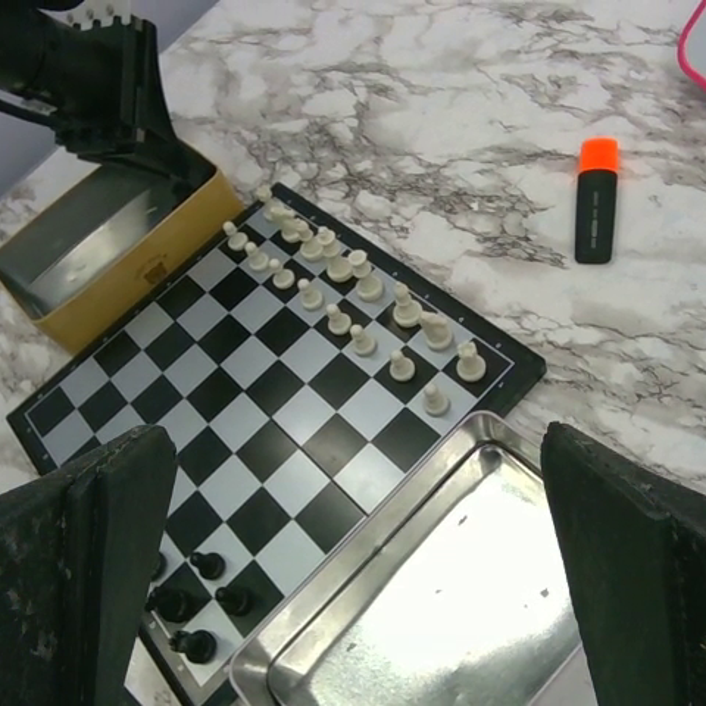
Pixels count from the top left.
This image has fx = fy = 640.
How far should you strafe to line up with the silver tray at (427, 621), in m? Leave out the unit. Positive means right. +0.032
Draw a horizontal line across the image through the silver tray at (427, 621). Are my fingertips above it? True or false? True.
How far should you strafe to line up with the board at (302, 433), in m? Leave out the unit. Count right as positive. -0.042
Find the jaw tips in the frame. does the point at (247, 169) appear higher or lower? Higher.
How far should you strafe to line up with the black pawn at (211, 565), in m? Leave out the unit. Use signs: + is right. -0.091
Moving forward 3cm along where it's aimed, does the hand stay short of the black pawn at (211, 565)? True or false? True.
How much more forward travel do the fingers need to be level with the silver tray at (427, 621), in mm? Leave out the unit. 30
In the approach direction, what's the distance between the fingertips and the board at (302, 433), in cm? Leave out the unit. 14.2
